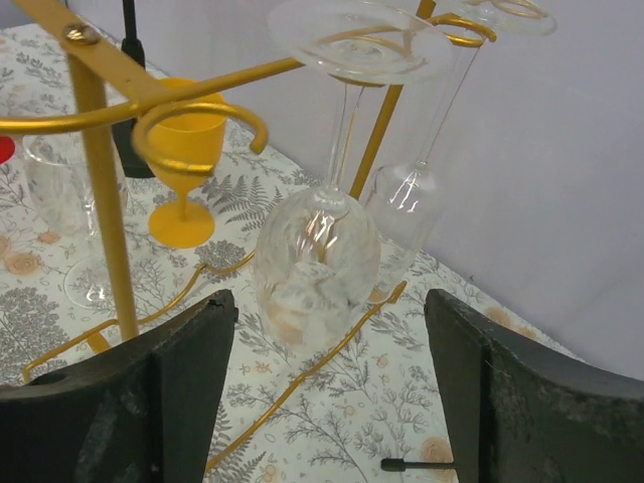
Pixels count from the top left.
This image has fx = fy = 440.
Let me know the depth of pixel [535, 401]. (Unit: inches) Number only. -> 2.7
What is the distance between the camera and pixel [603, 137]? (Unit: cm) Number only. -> 40.1
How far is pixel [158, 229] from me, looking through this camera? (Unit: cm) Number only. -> 50.8
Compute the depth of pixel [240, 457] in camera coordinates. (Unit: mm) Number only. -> 374
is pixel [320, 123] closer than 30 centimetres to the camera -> no
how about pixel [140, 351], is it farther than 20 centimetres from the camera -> no
